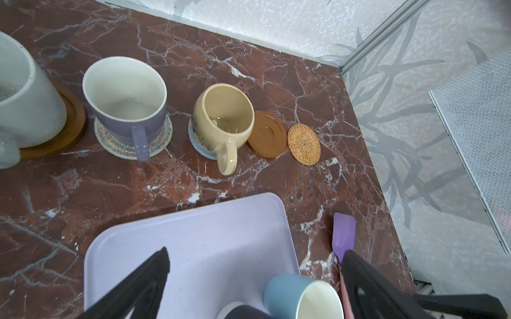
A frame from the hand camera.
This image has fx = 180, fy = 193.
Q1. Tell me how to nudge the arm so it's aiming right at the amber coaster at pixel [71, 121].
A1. 0.256 m to the left and 0.018 m up should do it.

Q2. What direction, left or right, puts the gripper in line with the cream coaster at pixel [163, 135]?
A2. Left, no doubt.

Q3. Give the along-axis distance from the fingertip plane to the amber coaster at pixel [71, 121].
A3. 0.190 m ahead.

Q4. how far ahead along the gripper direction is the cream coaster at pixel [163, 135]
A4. That'd be 0.232 m.

